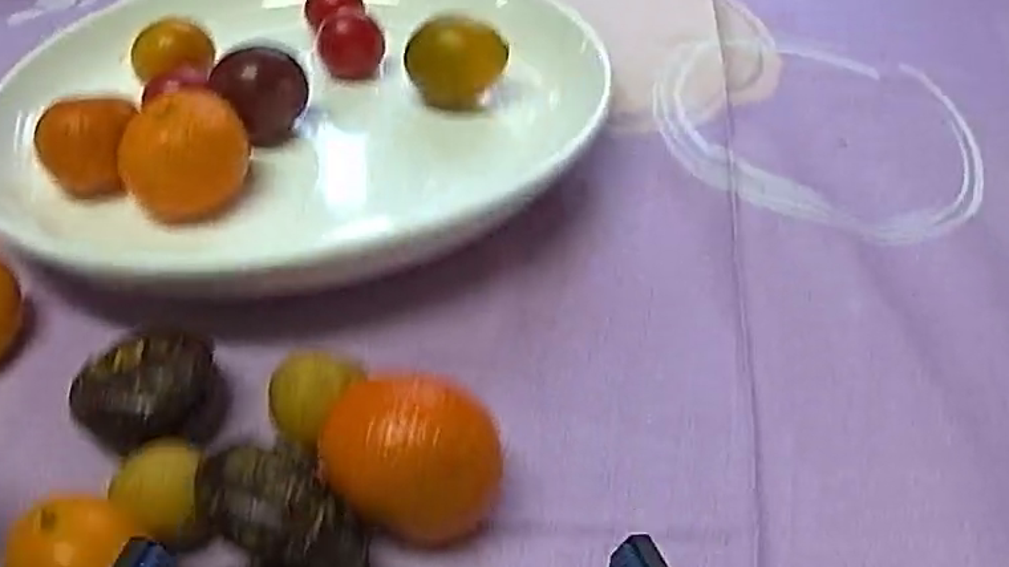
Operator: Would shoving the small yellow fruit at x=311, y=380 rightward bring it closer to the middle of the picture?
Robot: yes
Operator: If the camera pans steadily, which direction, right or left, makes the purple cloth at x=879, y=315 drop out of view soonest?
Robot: left
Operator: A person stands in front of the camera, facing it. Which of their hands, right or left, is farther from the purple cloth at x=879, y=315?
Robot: right
